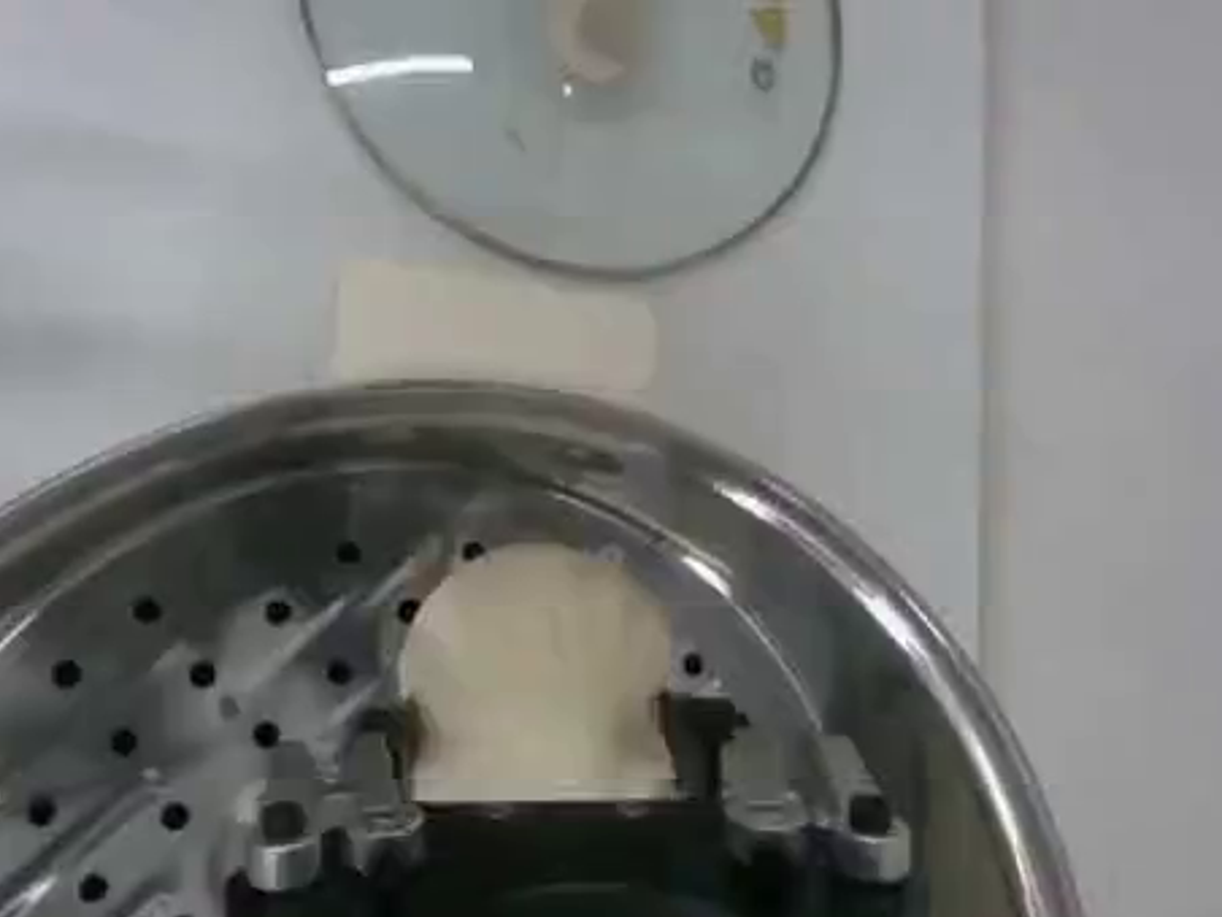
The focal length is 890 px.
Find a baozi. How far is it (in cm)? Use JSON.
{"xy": [539, 664], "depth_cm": 19.0}
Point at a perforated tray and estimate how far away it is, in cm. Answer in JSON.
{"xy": [150, 745], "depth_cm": 22.5}
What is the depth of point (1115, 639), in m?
0.467
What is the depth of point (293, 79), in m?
0.407
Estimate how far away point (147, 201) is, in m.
0.385
